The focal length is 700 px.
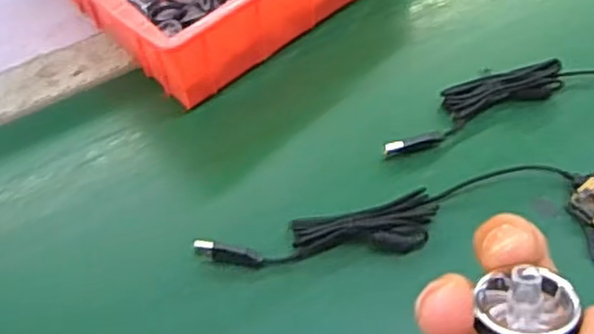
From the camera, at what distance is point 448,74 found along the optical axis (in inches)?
22.72

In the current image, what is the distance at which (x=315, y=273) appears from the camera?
481mm

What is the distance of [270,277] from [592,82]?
312mm

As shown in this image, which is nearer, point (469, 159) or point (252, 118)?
point (469, 159)

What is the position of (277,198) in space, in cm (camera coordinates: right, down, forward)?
(-1.4, 2.4, 53.1)

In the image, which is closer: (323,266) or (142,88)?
(323,266)

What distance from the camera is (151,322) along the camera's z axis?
0.47 meters

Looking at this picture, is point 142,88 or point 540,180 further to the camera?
point 142,88

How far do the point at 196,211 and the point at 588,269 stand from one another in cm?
28.3

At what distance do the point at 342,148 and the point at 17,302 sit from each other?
0.26m

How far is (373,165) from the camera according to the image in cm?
53.6

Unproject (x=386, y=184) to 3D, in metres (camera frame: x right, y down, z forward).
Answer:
(0.067, 0.013, 0.521)

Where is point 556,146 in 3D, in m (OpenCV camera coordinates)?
(0.202, -0.016, 0.539)

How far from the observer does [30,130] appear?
0.57 metres

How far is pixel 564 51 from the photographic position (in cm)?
59.2

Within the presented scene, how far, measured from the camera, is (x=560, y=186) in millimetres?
516

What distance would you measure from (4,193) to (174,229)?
0.13 meters

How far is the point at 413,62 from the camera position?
0.59 m

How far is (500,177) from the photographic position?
1.700ft

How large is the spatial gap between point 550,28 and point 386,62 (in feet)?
0.50

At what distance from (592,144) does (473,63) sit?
116mm
